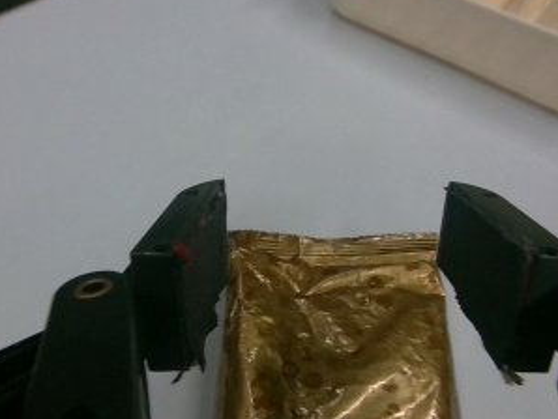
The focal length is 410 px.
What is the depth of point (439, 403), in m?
0.136
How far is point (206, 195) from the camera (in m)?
0.093
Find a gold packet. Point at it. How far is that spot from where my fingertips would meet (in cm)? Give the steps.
Where the fingertips would meet: at (332, 225), depth ~ 11.4 cm
Gold packet: at (337, 341), depth ~ 14.3 cm
Forward = object depth - fingertip depth = 14.3 - 11.4 = 2.9 cm
Right of the fingertips ~ 0.5 cm
Down from the fingertips ~ 4.3 cm
Straight-line distance = sqrt(forward**2 + right**2 + down**2) = sqrt(2.9**2 + 0.5**2 + 4.3**2) = 5.2 cm
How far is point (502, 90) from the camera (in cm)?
26.6
